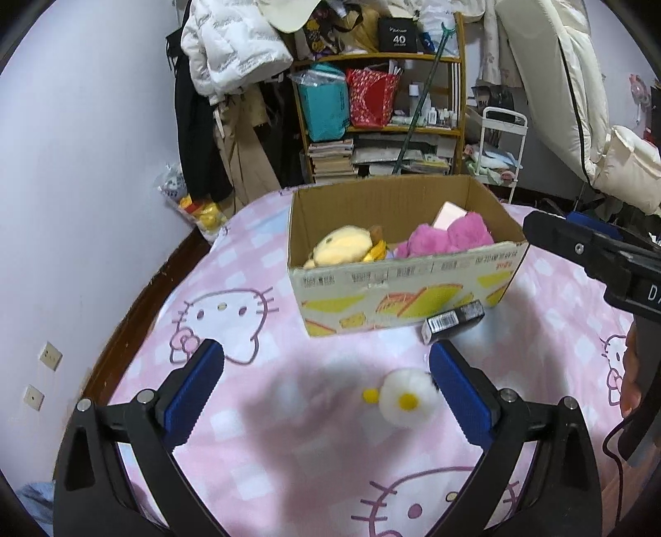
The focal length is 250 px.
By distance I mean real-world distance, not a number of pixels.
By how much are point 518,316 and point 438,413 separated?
0.170m

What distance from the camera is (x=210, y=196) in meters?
0.984

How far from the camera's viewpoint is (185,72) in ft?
2.095

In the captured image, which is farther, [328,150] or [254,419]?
[328,150]

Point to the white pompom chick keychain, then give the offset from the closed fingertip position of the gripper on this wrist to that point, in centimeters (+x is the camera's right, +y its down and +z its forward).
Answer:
(407, 395), offset (6.9, 7.4, 6.1)

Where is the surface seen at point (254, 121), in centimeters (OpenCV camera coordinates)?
(-30.4, -62.1, 91.5)

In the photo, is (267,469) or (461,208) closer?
(267,469)

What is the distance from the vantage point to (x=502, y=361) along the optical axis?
0.226 metres

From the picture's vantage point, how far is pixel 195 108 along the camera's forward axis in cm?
74.0

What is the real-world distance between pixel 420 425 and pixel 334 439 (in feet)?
0.271

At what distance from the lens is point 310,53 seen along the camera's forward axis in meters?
0.730

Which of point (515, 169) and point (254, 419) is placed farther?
point (515, 169)

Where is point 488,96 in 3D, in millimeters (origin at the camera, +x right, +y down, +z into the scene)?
(586, -626, 620)

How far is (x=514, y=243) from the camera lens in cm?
19.6

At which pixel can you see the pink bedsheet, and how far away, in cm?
(289, 434), 20.8 cm

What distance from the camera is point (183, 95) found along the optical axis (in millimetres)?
700

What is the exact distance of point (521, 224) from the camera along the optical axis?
39.0 cm

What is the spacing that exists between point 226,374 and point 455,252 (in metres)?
0.270

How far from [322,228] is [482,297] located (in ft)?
0.730
